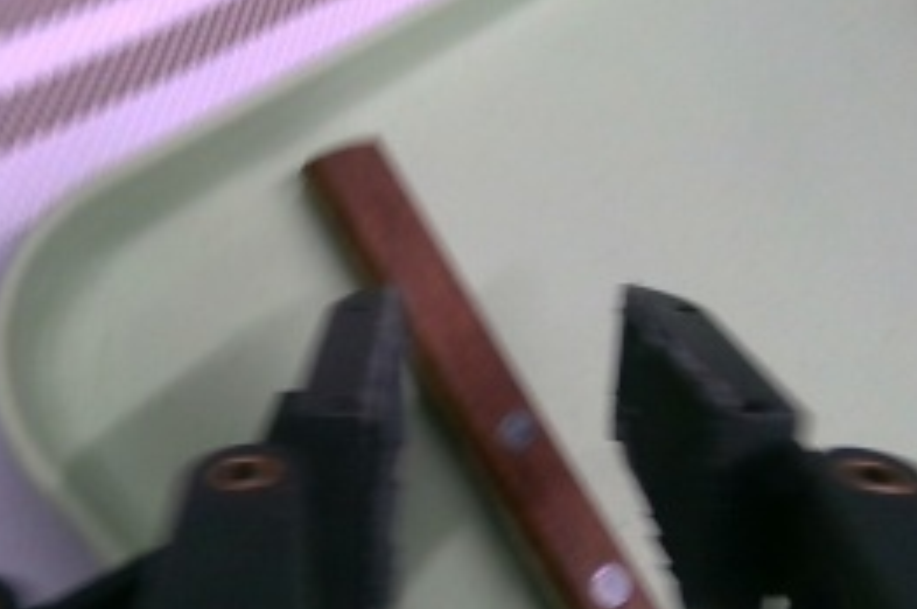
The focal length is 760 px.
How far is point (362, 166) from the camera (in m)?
0.14
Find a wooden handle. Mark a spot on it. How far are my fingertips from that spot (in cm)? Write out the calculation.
Where the fingertips would meet: pixel (509, 351), depth: about 11.4 cm
Wooden handle: pixel (474, 386), depth: about 12.8 cm
Forward = object depth - fingertip depth = 12.8 - 11.4 = 1.4 cm
Right of the fingertips: about -0.5 cm
Down from the fingertips: about 0.7 cm
Total distance = sqrt(forward^2 + right^2 + down^2) = sqrt(1.4^2 + (-0.5)^2 + 0.7^2) = 1.6 cm
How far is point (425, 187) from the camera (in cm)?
15.6
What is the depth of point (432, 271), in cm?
13.3
